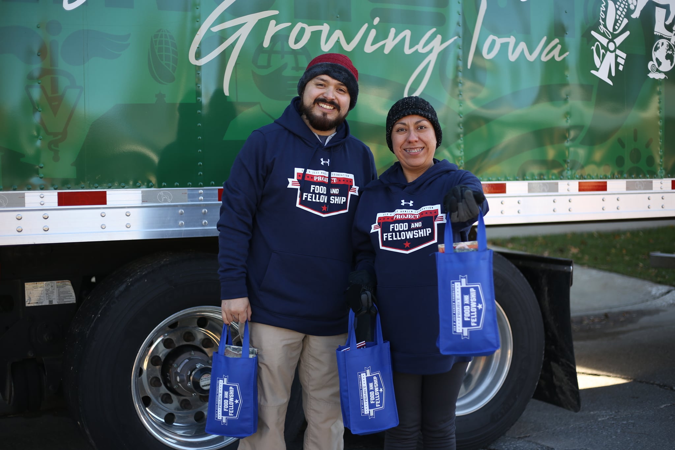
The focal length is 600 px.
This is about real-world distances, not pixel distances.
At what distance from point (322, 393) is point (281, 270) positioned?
596mm

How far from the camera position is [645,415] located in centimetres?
391

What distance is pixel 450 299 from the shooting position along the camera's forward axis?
7.07ft

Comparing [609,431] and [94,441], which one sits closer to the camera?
[94,441]

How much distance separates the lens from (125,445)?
112 inches

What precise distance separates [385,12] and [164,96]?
123 centimetres

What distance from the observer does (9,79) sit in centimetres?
260

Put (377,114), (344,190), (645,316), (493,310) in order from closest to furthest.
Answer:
(493,310) → (344,190) → (377,114) → (645,316)

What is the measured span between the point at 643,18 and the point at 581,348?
10.4 feet

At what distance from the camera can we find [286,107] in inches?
109

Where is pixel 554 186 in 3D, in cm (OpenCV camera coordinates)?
(128, -23, 352)

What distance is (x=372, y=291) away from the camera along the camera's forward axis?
2377mm

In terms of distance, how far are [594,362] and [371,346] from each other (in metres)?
3.56

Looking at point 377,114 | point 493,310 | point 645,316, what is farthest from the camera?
point 645,316

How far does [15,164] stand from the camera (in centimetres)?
262

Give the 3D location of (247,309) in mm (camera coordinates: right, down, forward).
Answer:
(-372, 351, 2479)

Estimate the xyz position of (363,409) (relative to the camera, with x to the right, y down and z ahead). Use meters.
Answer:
(0.10, 0.71, 2.31)

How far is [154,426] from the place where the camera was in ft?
9.87

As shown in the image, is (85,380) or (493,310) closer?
(493,310)

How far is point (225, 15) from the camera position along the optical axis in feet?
9.50

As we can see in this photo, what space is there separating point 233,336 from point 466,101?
1808 millimetres

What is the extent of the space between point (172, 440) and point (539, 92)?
9.05 feet

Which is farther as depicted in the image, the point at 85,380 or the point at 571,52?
the point at 571,52
